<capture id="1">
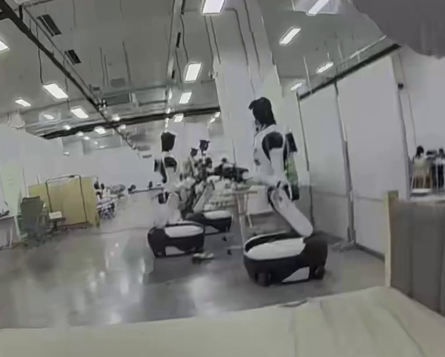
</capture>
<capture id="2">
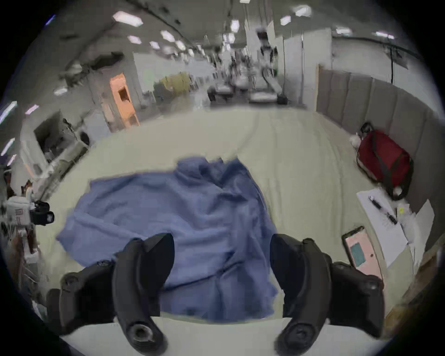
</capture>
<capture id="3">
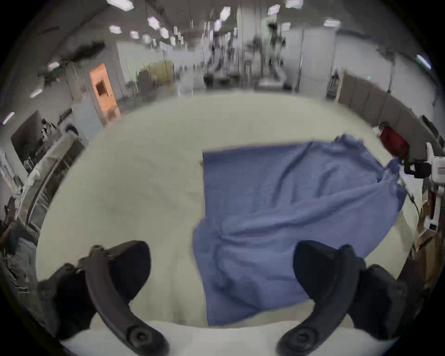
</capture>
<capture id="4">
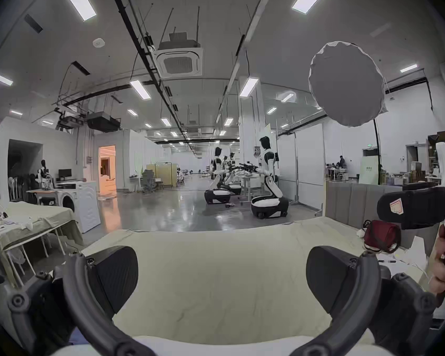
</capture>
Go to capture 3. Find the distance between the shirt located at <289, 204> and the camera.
0.7 feet
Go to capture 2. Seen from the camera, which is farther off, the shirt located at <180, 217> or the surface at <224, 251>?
the shirt located at <180, 217>
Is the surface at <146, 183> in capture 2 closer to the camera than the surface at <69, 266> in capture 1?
yes
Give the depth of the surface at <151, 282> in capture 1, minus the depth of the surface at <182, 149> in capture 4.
-16.7 feet
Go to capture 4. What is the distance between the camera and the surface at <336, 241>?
2.5 feet
